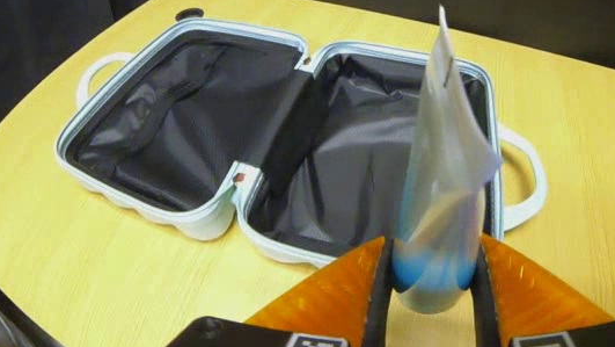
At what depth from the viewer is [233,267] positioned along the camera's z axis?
1.114 feet

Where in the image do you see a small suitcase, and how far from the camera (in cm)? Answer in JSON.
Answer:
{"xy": [278, 144], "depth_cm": 35.5}

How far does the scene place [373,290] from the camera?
4.41 inches

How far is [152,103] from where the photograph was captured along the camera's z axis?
41.7 centimetres

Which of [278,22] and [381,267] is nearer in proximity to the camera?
[381,267]

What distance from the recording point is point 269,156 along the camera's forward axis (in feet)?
1.122

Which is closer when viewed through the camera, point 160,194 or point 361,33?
point 160,194

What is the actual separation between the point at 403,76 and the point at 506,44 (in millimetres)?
254

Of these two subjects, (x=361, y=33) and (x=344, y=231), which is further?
(x=361, y=33)

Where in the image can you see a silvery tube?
[441, 173]

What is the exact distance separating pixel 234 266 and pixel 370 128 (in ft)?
0.749

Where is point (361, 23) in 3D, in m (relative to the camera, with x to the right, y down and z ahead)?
(0.085, -0.292, 0.584)

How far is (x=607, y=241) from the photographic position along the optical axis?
0.995ft

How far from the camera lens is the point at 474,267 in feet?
0.379

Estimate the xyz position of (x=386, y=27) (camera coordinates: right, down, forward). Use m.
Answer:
(0.128, -0.283, 0.574)

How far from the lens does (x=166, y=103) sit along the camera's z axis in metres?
0.417

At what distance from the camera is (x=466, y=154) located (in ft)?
0.265

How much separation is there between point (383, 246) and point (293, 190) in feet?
0.755

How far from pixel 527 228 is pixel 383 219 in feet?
0.501

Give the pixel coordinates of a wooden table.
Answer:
(81, 266)
